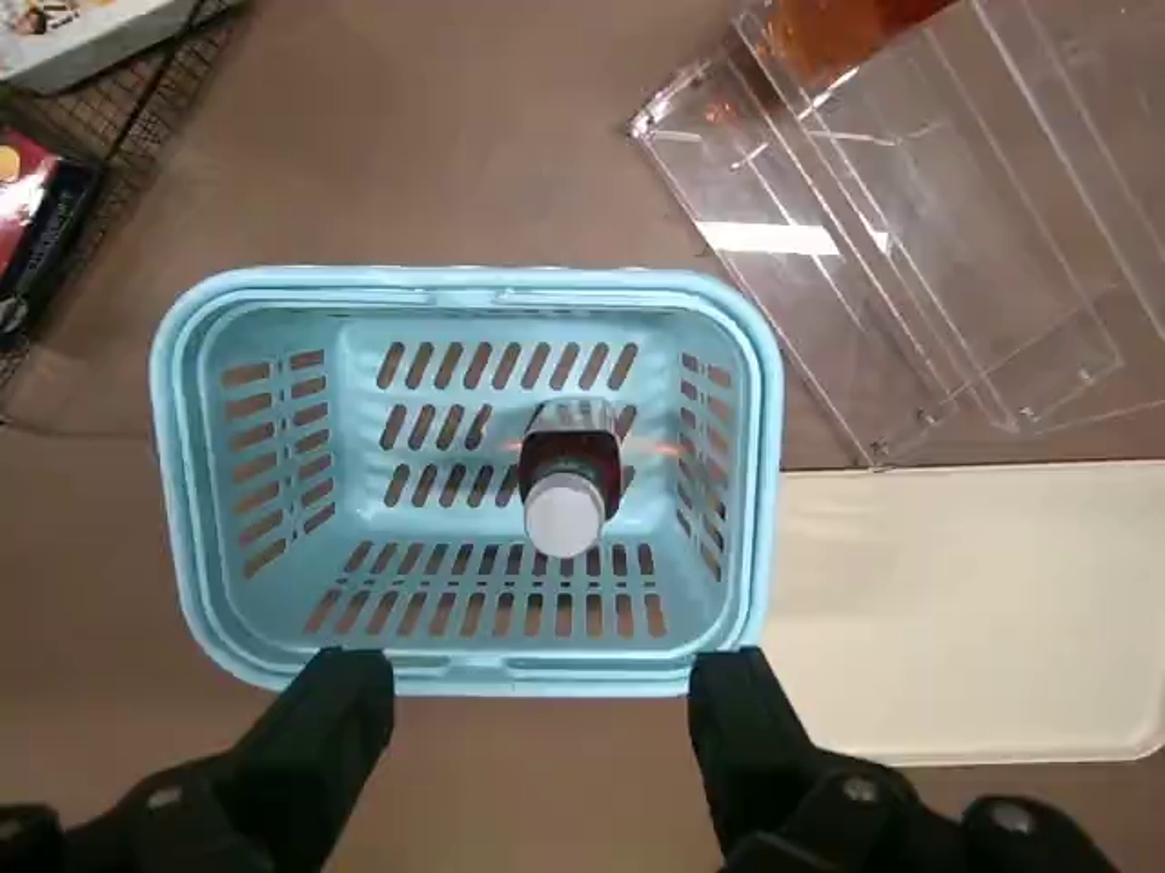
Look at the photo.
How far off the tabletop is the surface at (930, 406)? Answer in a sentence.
It's 0 millimeters up.
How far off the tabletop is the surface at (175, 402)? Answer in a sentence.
Its height is 180 millimeters.
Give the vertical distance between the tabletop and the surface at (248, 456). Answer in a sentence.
Its height is 132 millimeters.
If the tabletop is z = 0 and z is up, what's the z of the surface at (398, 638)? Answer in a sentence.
It's 155 millimeters up.
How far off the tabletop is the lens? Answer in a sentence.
The camera is at 534 millimeters.
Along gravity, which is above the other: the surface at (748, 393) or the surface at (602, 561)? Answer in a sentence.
The surface at (748, 393) is higher.
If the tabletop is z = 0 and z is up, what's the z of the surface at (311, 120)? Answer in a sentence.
It's 0 millimeters up.
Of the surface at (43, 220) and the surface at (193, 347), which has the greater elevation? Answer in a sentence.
The surface at (193, 347) is higher.
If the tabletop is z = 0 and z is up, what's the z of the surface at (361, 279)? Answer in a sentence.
It's 180 millimeters up.
